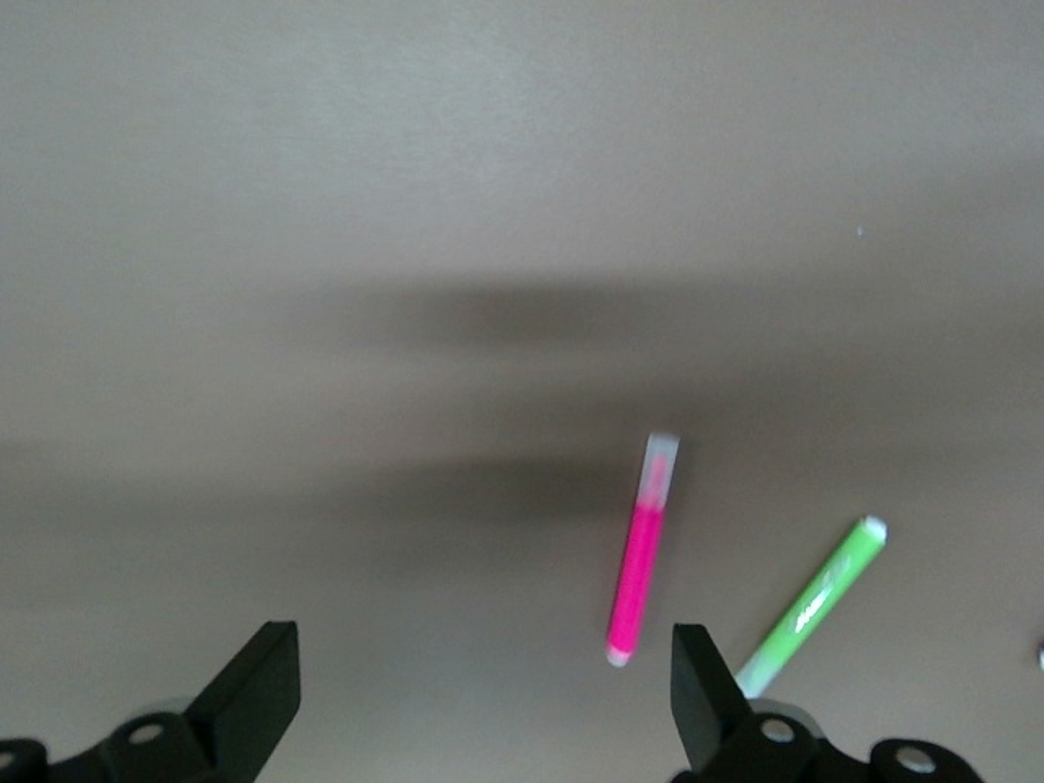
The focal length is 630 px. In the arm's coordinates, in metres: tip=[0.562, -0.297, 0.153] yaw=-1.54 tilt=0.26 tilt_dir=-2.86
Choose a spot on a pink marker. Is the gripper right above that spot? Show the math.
Pink marker: at (638, 553)
Going straight down, the gripper lands at: (484, 419)
Error right in the image ≈ 0.077 m
Error up in the image ≈ -0.074 m
Image right, in the arm's axes = (cos(yaw), sin(yaw)) = (cos(-1.54), sin(-1.54)) = (0.031, -1.000)
Image up, in the arm's axes = (-sin(yaw), cos(yaw)) = (1.000, 0.031)
Move = error right * image right + error up * image up = 0.077 * (0.031, -1.000) + (-0.074) * (1.000, 0.031) = (-0.072, -0.079) m
New position = tip + move = (0.562, -0.297) + (-0.072, -0.079) = (0.490, -0.376) m
Distance to move = sqrt((-0.072)^2 + (-0.079)^2) = 0.107 m
Lined up (within 0.02 m)? 0.107 >= 0.02, so no
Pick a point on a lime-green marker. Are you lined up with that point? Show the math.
Lime-green marker: at (811, 602)
Going straight down, the gripper lands at: (484, 419)
Error right in the image ≈ 0.177 m
Error up in the image ≈ -0.112 m
Image right, in the arm's axes = (cos(yaw), sin(yaw)) = (cos(-1.54), sin(-1.54)) = (0.031, -1.000)
Image up, in the arm's axes = (-sin(yaw), cos(yaw)) = (1.000, 0.031)
Move = error right * image right + error up * image up = 0.177 * (0.031, -1.000) + (-0.112) * (1.000, 0.031) = (-0.107, -0.180) m
New position = tip + move = (0.562, -0.297) + (-0.107, -0.180) = (0.455, -0.477) m
Distance to move = sqrt((-0.107)^2 + (-0.180)^2) = 0.209 m
Lined up (within 0.02 m)? 0.209 >= 0.02, so no
